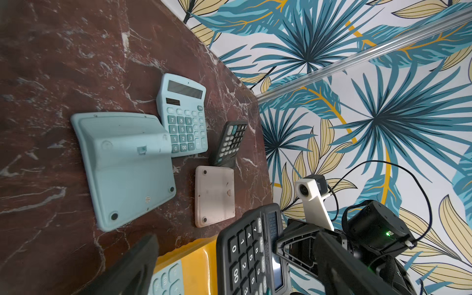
Q: Using the camera on my hand, how far up or down is the blue calculator at (181, 96) from where I point? Report lengths in cm.
A: 2.1 centimeters up
Q: State the lateral offset of the pale pink case at (213, 178) with respect to the gripper tips. Report lengths in cm.
A: 5.0 centimeters to the left
Q: What depth does the camera see the blue calculator at (181, 96) at? Report lengths in cm.
A: 33.9 centimeters
Q: How far forward is the pale pink case at (213, 178), measured from the fingertips along where the gripper points? Report lengths in cm.
A: 24.7 centimeters
Q: Quick one: lateral offset from the jaws to the blue calculator at (181, 96)? Report lengths in cm.
A: 11.2 centimeters to the left
